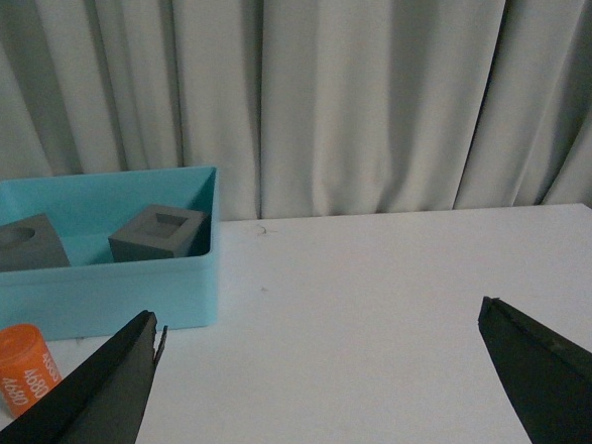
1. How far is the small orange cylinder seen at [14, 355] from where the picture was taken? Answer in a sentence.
The depth is 32.3 centimeters.
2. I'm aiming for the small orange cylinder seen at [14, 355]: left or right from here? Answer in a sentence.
I'm going with left.
